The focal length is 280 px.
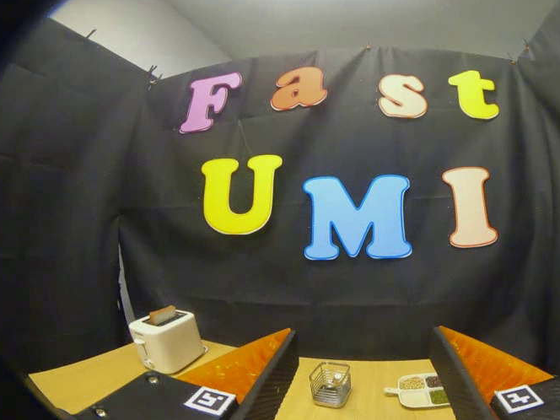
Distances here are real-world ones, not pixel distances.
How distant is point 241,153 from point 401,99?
1.953ft

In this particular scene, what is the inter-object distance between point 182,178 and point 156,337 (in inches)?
26.80

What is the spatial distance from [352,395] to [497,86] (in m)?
1.234

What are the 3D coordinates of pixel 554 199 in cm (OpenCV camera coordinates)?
(77.1, -5.2, 50.1)

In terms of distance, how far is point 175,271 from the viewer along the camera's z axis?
3.272 ft

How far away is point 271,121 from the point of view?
0.963 m

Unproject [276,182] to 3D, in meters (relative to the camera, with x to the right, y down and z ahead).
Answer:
(-0.015, -0.102, 0.905)

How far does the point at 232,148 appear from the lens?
0.996 m

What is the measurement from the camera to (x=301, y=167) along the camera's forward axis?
2.903 ft

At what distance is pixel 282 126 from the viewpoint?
94.1 cm

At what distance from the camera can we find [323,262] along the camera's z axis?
80.9cm

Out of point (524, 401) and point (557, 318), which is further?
point (557, 318)

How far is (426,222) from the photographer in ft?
2.373

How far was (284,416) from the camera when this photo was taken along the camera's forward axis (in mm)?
405

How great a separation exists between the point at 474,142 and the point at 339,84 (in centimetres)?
53.2

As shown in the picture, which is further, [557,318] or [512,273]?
[512,273]

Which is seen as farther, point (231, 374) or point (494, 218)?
point (494, 218)
